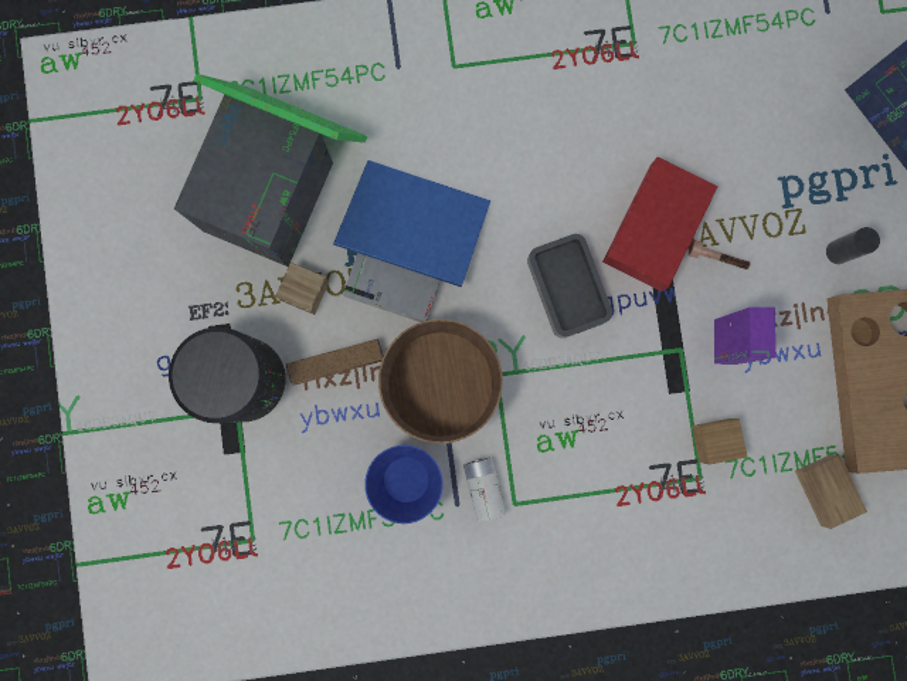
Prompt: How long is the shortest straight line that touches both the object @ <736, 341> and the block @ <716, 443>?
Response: 48 millimeters

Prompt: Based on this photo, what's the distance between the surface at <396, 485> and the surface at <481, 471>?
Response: 77 millimeters

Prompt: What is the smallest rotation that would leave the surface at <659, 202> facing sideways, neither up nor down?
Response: 90°

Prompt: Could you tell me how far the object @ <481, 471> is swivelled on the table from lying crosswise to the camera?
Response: 76°

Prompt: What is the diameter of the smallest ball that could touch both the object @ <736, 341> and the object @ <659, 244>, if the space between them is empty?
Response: 53 millimeters

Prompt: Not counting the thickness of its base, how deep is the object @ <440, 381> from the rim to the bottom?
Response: 82 millimeters

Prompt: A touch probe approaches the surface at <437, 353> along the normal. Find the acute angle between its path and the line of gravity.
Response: 0°

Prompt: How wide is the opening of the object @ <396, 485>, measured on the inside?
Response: 61 millimeters

